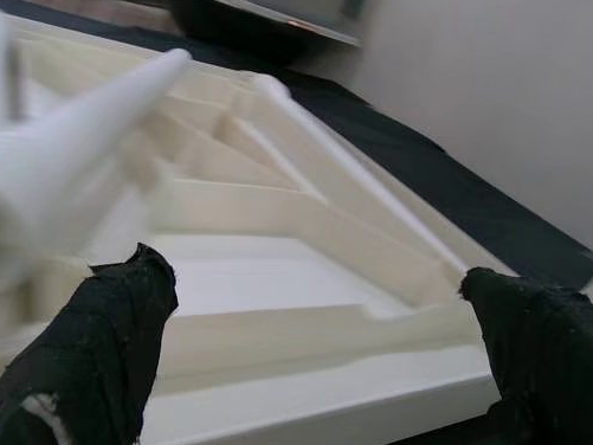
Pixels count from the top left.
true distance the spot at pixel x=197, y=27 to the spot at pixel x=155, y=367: 91.5 centimeters
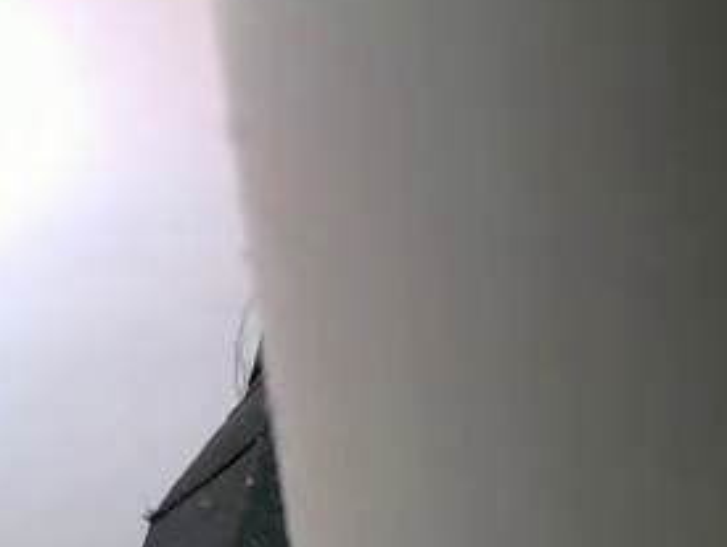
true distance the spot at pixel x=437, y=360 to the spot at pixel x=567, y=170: 1.7 centimeters
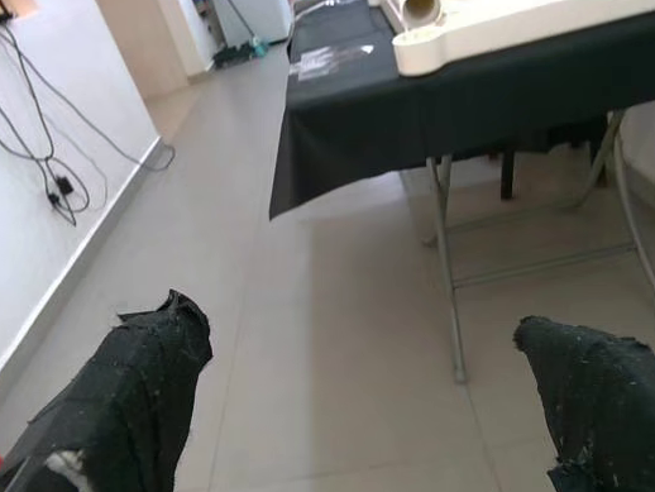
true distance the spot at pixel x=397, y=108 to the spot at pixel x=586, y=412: 53.5 centimeters
